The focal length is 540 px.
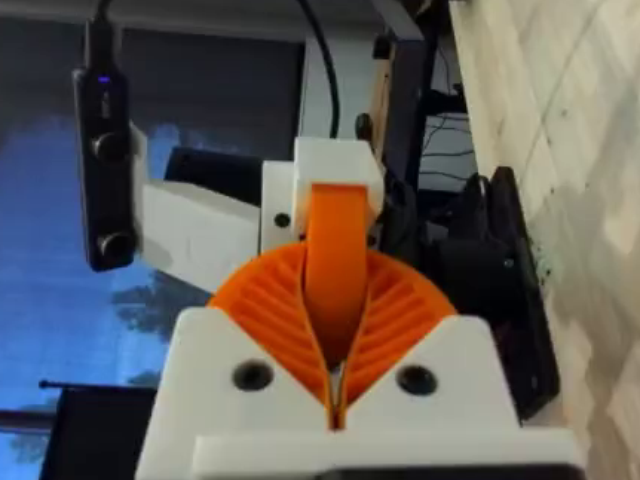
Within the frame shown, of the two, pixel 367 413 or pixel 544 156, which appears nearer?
pixel 367 413

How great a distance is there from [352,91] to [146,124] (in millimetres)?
1107

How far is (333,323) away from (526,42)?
0.407m

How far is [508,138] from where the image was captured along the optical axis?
496mm

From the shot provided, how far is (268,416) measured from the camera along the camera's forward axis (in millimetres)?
132

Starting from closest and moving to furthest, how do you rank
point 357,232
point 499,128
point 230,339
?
point 230,339 → point 357,232 → point 499,128

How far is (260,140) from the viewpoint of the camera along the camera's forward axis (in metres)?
2.705

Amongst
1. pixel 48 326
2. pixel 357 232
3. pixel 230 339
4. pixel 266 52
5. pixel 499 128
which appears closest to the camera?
pixel 230 339

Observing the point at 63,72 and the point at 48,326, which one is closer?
the point at 48,326

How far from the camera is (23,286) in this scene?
7.335 ft

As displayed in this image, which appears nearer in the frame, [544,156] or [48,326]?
[544,156]

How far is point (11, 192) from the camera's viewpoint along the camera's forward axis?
2418mm

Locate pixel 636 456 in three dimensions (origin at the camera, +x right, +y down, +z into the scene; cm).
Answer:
(16.2, 11.1, 28.2)

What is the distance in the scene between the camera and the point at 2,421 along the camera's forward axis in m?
2.009

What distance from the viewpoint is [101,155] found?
30.5 centimetres

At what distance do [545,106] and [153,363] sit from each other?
1996mm

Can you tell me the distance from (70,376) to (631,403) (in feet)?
7.110

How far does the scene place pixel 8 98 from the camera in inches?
103.92

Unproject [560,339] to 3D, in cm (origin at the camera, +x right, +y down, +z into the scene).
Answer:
(16.3, 6.7, 37.0)

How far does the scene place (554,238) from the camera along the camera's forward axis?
391 millimetres

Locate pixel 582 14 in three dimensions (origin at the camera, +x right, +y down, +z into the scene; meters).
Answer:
(0.186, -0.160, 0.380)

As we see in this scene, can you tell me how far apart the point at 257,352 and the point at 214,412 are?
21 millimetres

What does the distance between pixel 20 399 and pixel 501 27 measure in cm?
214.9
